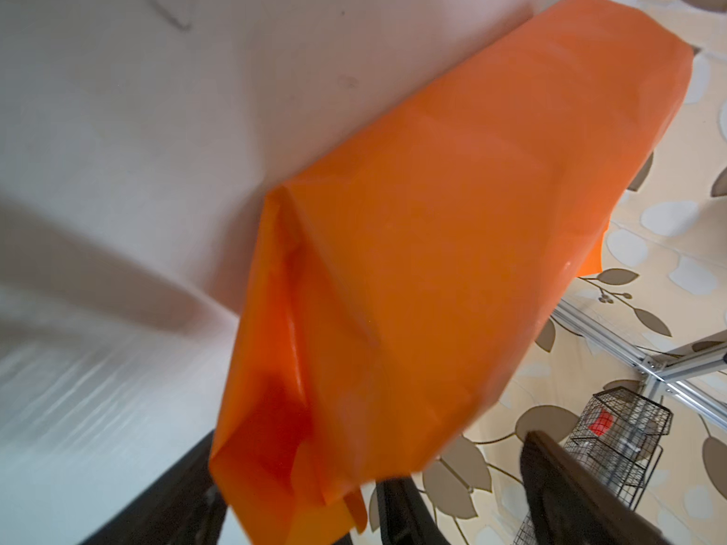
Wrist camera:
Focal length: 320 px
the point at <581, 322> observed depth (cm) = 77.4
closer to camera (the point at <683, 347> vs the point at <212, 247>) = point at <212, 247>
the point at <76, 107> distance to camera (cm) = 6.0
the point at <341, 116> depth from viewpoint (cm) = 10.5
camera depth of the point at <197, 12> (cm) = 6.4
the point at <539, 42> depth from viewpoint (cm) = 13.1
